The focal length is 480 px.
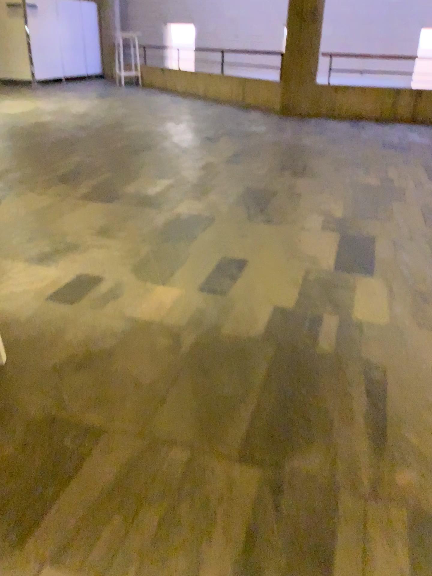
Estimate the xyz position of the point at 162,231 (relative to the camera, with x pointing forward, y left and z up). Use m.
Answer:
(2.85, 0.32, 0.30)

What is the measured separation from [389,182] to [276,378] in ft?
9.62

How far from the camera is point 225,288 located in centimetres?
223

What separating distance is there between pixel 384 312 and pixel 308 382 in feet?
2.19

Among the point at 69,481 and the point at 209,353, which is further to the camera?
the point at 209,353

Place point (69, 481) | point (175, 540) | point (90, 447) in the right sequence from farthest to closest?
point (90, 447), point (69, 481), point (175, 540)

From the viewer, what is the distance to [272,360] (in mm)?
1752

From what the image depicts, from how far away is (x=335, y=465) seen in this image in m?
1.32

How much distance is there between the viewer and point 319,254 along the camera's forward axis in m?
2.64

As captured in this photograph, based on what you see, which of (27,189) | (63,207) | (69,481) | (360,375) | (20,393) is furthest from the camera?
(27,189)

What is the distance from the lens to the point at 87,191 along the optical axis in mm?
3619

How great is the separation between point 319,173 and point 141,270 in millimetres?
2388

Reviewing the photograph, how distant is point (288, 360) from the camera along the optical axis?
1755mm

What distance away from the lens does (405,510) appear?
1192 millimetres

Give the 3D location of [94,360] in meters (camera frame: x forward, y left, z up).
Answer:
(1.70, 0.43, -0.28)

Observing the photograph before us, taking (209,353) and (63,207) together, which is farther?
(63,207)

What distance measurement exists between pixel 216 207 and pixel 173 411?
80.9 inches

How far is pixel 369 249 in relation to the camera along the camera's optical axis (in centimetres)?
274

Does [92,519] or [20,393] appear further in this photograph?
[20,393]

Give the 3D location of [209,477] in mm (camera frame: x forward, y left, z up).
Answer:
(1272, 16, -521)

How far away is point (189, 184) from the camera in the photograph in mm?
3809

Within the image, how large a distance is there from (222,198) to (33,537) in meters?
2.73

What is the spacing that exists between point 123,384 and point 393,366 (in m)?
0.97
